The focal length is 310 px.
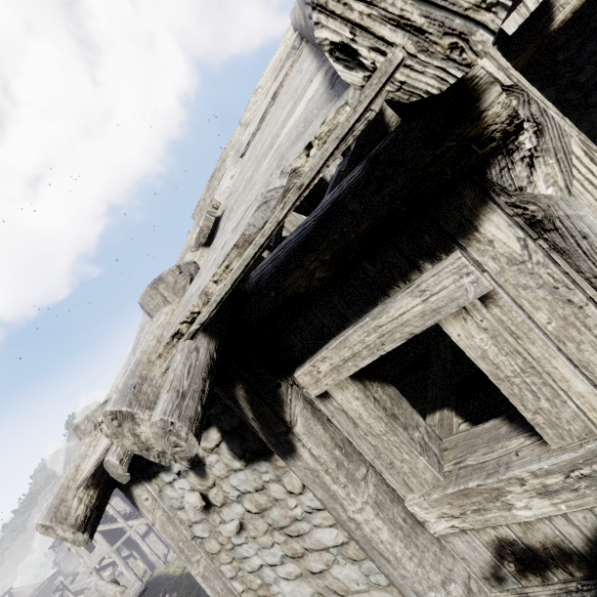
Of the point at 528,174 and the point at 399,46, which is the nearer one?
the point at 399,46

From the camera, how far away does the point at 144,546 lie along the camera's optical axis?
2790 centimetres

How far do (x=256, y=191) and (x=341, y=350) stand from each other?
1101 mm

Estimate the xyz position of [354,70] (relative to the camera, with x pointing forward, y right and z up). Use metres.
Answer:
(0.93, 0.17, 0.68)

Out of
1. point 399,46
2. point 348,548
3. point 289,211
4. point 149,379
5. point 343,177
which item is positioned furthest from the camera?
point 343,177

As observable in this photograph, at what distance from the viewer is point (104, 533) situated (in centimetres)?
2847

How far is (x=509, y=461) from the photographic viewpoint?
191 centimetres

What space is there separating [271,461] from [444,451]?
4.49 feet

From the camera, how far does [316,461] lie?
7.31 feet

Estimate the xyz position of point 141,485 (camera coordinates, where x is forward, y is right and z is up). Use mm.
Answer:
(3606, -1824, -2158)

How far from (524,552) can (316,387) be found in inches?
67.9

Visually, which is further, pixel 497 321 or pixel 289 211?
pixel 497 321

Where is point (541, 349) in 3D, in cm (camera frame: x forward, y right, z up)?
(163, 125, -26)

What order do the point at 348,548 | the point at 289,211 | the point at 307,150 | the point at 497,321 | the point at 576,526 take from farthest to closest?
the point at 348,548 → the point at 576,526 → the point at 497,321 → the point at 289,211 → the point at 307,150

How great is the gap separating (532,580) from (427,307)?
210 cm

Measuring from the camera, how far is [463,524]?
6.91 feet

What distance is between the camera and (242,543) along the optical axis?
129 inches

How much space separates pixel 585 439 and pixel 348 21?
7.17ft

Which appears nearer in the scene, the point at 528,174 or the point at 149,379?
the point at 528,174

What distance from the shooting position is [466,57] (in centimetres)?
89

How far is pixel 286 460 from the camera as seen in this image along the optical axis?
231 centimetres

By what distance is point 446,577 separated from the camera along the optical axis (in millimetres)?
2238

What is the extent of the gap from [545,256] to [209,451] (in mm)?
2999
